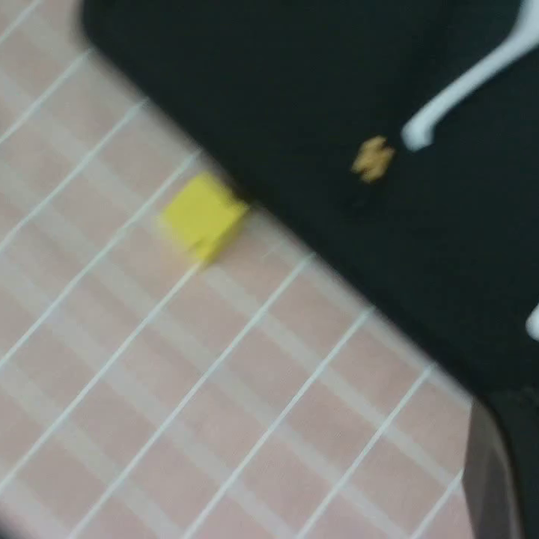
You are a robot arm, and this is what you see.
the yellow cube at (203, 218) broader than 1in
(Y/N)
Y
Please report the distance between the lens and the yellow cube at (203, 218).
391mm
